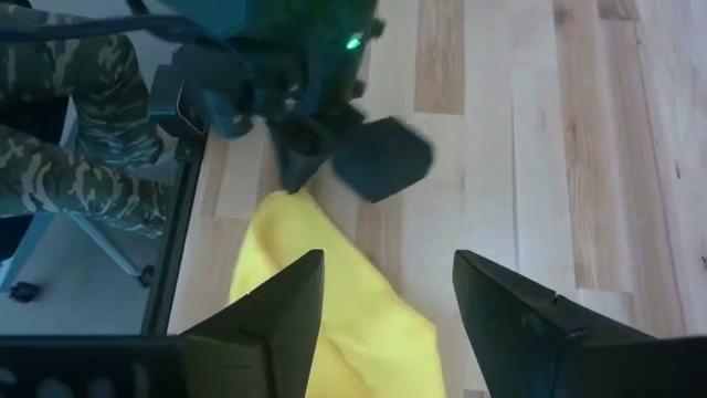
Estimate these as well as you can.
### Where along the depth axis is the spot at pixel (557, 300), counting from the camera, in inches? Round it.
3 in

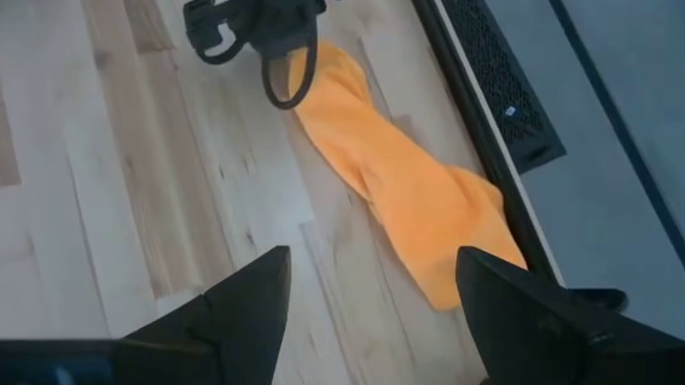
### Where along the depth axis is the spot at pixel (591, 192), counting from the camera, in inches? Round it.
61 in

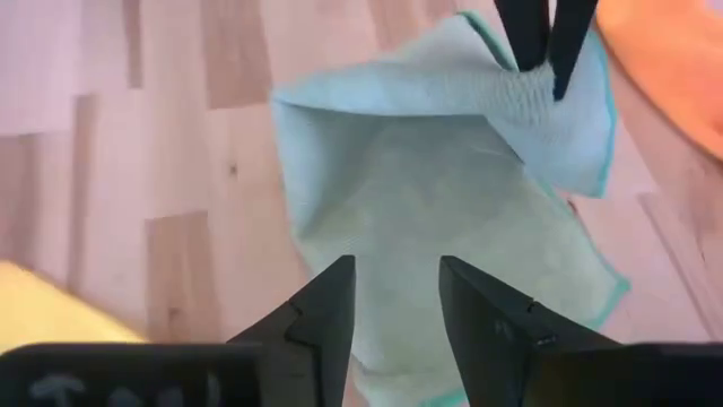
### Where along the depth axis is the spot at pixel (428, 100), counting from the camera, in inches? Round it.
5 in

